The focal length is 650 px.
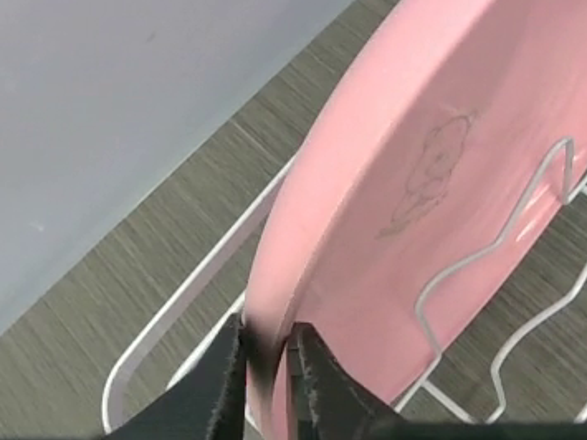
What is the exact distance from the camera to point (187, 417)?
88 mm

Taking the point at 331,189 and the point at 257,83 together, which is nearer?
the point at 331,189

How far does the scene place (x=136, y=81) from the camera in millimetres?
328

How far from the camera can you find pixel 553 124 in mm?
219

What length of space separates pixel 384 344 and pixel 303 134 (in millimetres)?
156

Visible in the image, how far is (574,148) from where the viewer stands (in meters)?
0.23

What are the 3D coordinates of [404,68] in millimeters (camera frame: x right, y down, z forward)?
(19, -26, 112)

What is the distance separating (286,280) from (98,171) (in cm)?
25.1

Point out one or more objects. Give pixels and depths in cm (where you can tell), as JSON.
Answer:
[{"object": "prongs", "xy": [533, 189], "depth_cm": 23.4}, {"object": "pink plate", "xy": [483, 106]}]

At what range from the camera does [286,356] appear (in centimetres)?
13.3

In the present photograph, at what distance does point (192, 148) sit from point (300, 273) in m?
0.26

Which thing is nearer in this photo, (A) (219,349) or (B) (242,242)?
(A) (219,349)

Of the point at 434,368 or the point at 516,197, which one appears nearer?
the point at 516,197

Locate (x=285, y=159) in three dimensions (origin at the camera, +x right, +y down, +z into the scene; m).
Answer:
(-0.004, -0.031, 0.343)

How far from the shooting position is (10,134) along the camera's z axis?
0.976 ft

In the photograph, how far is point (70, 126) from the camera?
31.9 centimetres

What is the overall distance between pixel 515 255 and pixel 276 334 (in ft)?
0.52

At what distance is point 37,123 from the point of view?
30.4cm
